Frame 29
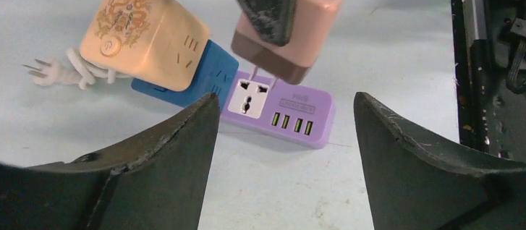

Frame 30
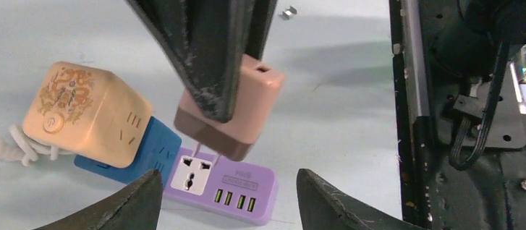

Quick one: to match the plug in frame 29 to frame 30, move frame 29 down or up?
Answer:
down
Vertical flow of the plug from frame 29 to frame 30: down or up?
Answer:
down
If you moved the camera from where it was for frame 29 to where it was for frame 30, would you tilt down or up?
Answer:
up
